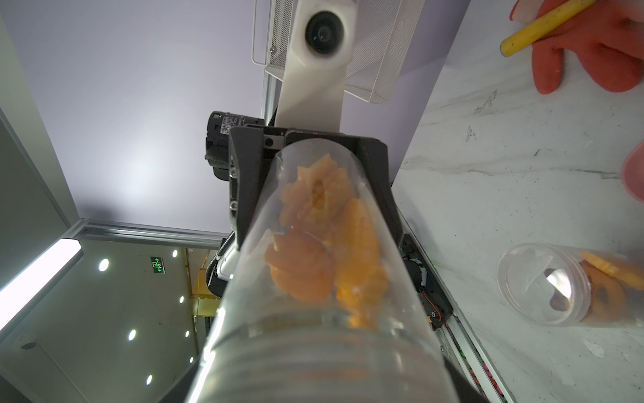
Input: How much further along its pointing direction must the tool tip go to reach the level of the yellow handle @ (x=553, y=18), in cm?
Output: 29.6
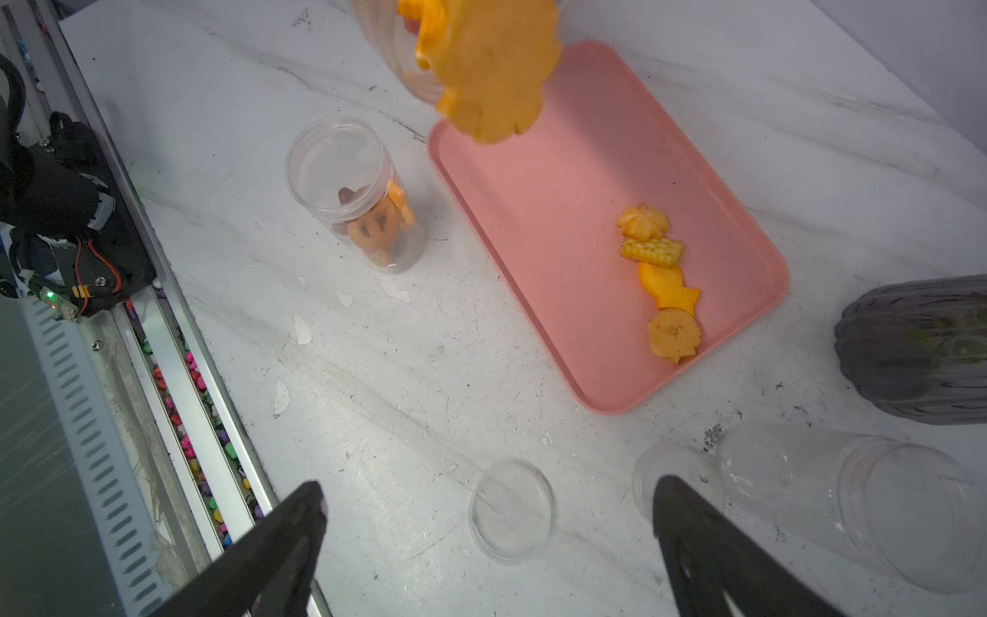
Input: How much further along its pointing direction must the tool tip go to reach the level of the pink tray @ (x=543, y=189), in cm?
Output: 28.6
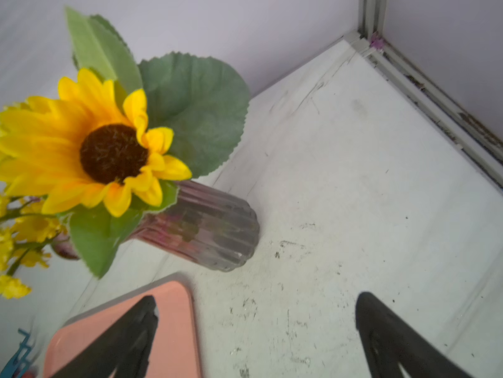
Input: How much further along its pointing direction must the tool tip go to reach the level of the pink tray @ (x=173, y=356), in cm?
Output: 10.2
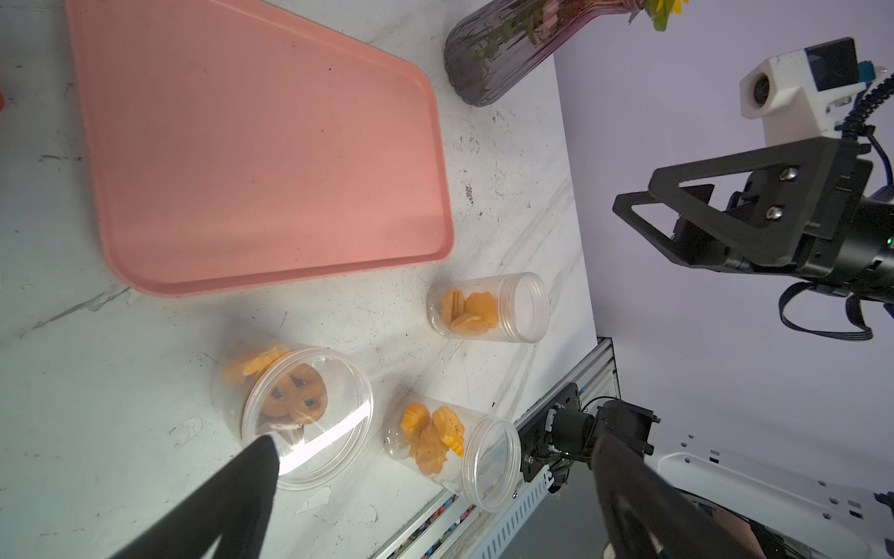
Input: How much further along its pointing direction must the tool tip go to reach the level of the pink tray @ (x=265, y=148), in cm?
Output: 21.9
